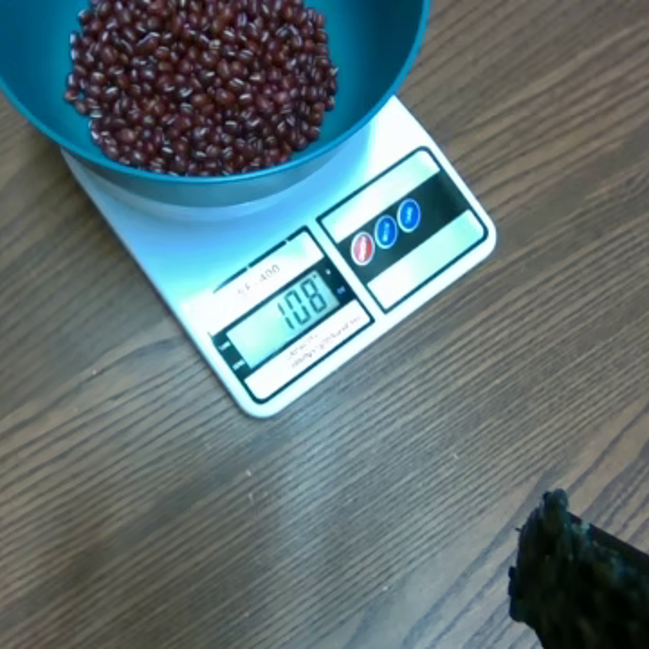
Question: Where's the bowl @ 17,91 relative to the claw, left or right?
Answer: Left.

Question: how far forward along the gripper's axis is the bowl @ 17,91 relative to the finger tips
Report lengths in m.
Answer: About 0.150 m.

